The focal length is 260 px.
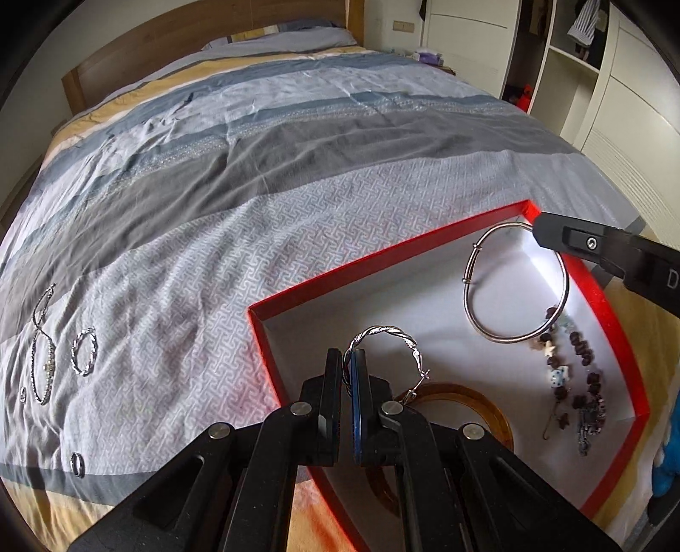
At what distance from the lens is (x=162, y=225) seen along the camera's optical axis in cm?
19.3

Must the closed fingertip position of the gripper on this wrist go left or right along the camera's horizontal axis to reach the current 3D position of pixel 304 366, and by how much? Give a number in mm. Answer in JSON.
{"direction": "left", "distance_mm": 22}

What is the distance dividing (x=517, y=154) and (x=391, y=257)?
30.1 cm

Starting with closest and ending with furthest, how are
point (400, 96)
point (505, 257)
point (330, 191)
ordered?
point (505, 257)
point (330, 191)
point (400, 96)

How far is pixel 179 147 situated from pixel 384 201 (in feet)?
1.06

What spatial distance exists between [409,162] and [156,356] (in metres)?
0.27

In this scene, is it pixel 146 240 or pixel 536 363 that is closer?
pixel 536 363

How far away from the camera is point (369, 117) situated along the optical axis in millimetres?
307

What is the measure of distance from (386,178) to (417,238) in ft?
0.36

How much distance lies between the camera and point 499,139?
29.3 centimetres

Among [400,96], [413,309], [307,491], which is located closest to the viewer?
[307,491]

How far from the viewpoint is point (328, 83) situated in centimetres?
43.3

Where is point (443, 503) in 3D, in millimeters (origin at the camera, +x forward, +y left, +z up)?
(40, -21, -47)

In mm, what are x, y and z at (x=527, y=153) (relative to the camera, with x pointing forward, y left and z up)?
(281, -269, 202)

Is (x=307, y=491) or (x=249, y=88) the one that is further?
(x=249, y=88)

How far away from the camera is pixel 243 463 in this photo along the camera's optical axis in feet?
0.20

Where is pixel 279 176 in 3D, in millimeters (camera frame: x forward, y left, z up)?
(224, 63, 106)

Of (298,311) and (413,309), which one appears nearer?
(298,311)

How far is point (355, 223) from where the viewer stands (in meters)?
0.19

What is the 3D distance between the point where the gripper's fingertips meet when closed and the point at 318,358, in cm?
1.6

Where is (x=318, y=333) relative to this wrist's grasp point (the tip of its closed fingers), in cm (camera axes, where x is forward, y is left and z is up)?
(1.2, 1.5, 1.1)

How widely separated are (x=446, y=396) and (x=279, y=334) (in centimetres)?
9.5

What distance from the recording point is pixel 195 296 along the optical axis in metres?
0.16

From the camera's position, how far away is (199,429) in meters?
0.11

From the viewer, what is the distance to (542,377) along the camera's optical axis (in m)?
0.13

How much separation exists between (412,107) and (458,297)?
1.186 ft

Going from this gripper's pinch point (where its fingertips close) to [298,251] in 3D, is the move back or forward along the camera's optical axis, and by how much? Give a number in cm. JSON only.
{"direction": "forward", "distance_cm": 4.5}
